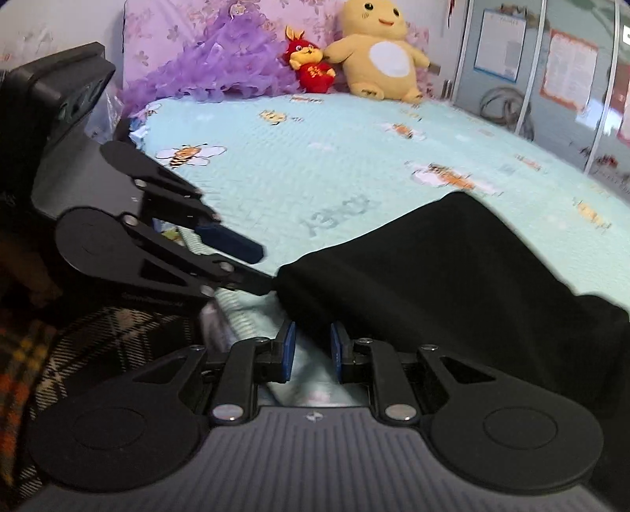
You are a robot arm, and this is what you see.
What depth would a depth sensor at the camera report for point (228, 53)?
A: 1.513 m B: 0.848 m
B
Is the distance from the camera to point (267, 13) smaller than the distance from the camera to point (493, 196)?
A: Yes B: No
B
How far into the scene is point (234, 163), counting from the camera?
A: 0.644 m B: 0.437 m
B
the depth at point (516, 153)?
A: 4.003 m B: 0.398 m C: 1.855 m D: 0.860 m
D
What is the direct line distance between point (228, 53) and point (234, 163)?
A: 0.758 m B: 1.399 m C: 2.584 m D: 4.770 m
A
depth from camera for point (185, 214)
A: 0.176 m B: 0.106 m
A
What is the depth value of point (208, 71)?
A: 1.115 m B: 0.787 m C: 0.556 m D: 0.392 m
B
